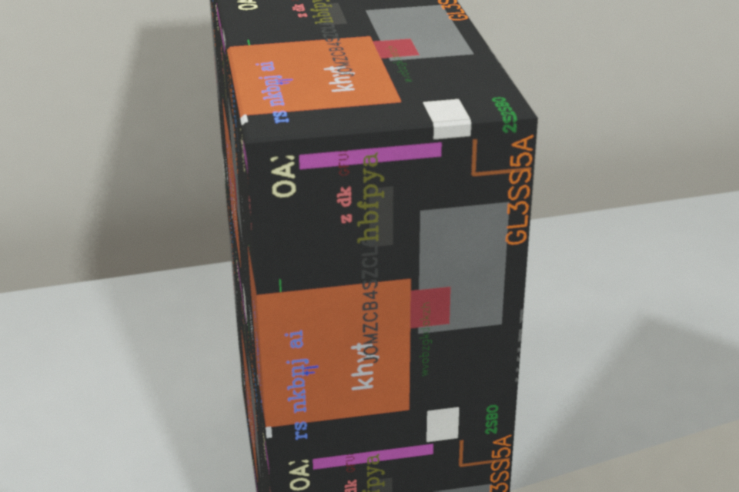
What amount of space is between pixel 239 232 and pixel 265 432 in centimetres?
7.2

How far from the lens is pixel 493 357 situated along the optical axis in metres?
0.308

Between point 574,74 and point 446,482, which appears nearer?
point 446,482

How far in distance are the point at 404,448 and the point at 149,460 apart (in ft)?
0.588

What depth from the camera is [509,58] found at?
0.616 metres

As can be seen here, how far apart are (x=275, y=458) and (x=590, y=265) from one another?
12.11 inches

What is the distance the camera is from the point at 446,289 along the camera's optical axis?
29.4 cm

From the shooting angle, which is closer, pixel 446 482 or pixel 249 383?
pixel 446 482

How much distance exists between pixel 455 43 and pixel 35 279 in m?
0.371

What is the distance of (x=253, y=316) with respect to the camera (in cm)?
31.3

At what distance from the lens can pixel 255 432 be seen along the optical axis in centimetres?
38.7

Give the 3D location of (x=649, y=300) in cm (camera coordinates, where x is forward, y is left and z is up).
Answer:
(55.9, -13.3, -2.6)

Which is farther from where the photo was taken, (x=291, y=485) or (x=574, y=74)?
(x=574, y=74)

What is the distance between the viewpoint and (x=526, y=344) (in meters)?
0.530

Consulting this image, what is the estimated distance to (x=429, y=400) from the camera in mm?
312

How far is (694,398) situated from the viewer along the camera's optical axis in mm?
497

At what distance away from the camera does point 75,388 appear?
0.506 m

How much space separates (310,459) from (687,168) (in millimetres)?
430

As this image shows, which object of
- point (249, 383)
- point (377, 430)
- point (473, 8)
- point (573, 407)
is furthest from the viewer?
point (473, 8)

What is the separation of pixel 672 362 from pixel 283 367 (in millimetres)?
271

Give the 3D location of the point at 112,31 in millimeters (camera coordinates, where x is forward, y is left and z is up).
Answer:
(557, 122, 101)

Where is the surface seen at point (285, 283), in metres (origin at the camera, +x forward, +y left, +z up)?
(0.285, 0.020, -0.009)

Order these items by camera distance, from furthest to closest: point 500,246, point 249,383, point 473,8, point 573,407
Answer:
point 473,8
point 573,407
point 249,383
point 500,246
